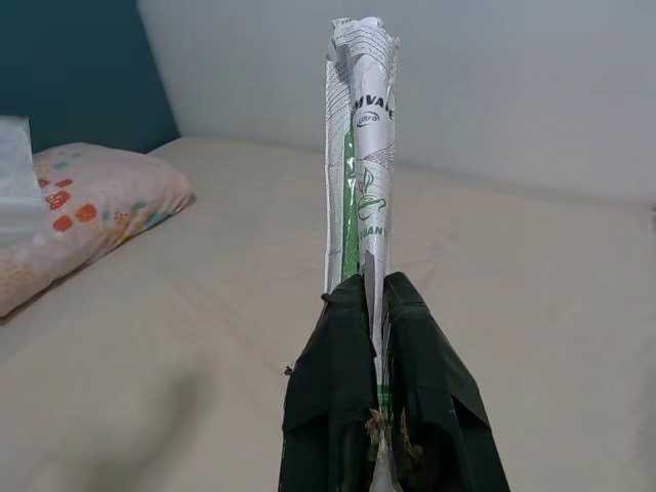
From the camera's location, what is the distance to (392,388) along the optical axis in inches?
3.00

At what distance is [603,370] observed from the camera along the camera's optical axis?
47.1cm

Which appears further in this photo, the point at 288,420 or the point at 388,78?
the point at 388,78

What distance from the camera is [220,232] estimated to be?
31.52 inches

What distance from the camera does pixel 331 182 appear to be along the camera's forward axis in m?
0.133

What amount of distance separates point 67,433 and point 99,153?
57.2 centimetres

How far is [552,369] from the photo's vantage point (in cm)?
47.9

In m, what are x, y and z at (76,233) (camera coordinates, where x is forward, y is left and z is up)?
(0.725, 0.447, 0.015)

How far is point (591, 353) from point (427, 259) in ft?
0.828

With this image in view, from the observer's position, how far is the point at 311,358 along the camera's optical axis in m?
0.074

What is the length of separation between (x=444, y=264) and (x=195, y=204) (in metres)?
0.533

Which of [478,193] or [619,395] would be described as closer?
[619,395]

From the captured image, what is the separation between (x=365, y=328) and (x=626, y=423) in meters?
0.484

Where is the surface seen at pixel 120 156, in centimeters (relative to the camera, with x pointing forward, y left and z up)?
(85.2, 43.3, 17.7)

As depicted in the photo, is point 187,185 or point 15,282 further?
point 187,185

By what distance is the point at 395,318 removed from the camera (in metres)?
0.082

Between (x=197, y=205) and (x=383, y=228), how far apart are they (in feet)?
2.737

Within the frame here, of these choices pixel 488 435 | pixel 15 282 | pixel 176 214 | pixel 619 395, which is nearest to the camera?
pixel 488 435

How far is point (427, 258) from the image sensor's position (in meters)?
0.663

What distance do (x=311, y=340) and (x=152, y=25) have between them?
4.098 ft

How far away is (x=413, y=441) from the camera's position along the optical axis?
6.6 centimetres

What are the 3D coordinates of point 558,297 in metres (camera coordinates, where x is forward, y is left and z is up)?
(0.568, -0.314, -0.077)

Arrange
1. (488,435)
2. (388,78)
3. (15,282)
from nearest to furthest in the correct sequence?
(488,435)
(388,78)
(15,282)
